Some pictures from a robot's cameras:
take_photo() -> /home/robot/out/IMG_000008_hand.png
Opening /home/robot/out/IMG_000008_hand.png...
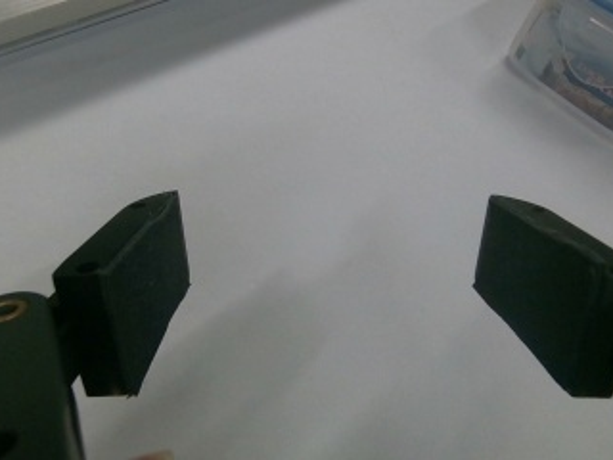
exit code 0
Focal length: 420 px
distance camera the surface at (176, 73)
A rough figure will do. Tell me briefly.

Maybe 19 centimeters.

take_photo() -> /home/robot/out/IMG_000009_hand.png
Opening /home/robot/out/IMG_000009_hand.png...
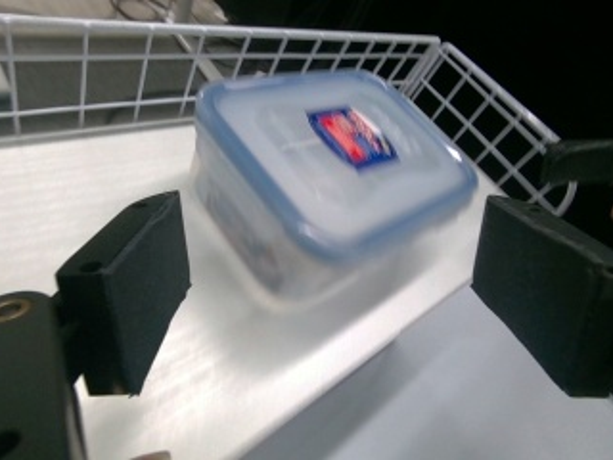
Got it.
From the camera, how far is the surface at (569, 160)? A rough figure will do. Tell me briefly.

The camera is 25 centimeters from the surface at (569, 160).

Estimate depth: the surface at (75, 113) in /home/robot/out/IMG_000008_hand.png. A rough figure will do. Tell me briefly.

Looks like 17 centimeters.

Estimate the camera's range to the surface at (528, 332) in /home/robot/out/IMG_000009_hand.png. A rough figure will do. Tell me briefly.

It's 9 centimeters away.

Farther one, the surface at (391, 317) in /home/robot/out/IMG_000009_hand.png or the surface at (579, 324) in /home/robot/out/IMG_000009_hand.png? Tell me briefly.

The surface at (391, 317) in /home/robot/out/IMG_000009_hand.png is more distant.

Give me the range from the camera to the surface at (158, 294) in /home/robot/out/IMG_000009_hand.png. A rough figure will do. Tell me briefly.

Maybe 9 centimeters.

